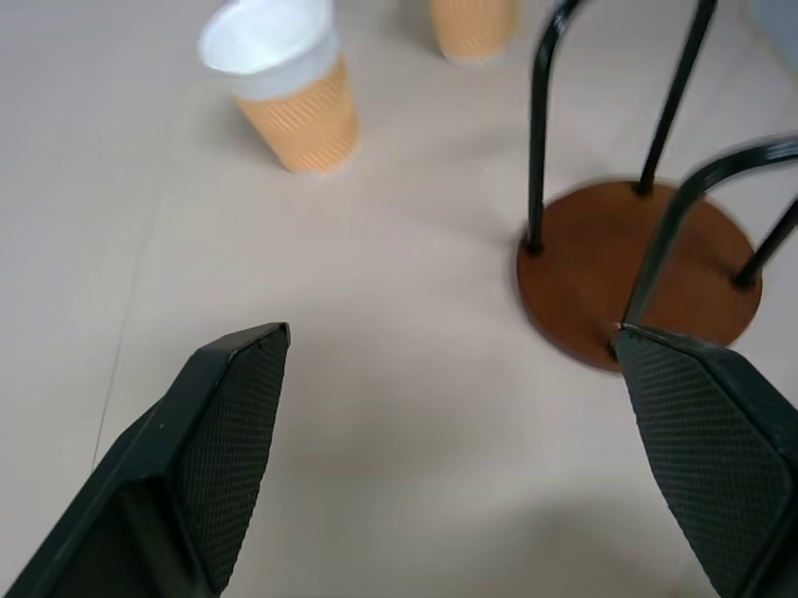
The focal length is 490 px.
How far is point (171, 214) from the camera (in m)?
0.326
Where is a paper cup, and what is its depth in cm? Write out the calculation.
Location: (272, 49)
Edges: (235, 97), (345, 72)
Size in pixels = sqrt((345 - 235)**2 + (97 - 72)**2) = 113 px
True size ~ 6.2 cm
Distance from the camera = focal length * true size / size in pixels = 490 * 6.2 / 113 = 26.9 cm
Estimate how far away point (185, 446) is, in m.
0.061
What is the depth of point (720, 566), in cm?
6.9
